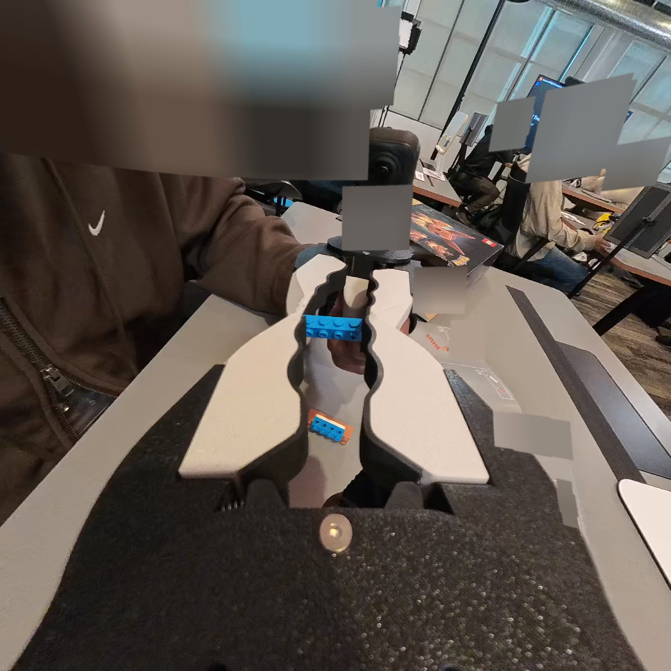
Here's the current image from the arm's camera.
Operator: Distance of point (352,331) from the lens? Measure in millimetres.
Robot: approx. 141 millimetres
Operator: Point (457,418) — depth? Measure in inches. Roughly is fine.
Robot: approx. 3 inches
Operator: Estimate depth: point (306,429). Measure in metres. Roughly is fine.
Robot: approx. 0.08 metres
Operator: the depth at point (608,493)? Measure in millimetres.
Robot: approx. 326 millimetres
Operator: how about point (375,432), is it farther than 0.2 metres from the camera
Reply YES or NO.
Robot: NO
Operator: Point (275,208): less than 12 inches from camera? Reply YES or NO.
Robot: NO
